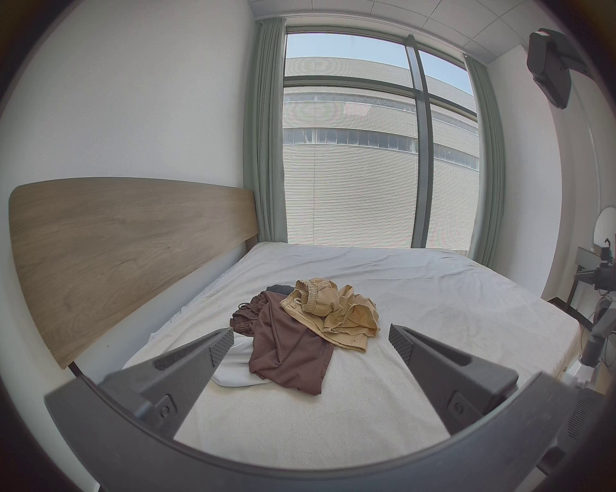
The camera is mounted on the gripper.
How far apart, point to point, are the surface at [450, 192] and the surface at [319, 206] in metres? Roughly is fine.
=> 1.4
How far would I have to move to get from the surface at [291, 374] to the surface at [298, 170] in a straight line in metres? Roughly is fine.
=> 1.5
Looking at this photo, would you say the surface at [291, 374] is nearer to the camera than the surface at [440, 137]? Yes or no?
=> yes
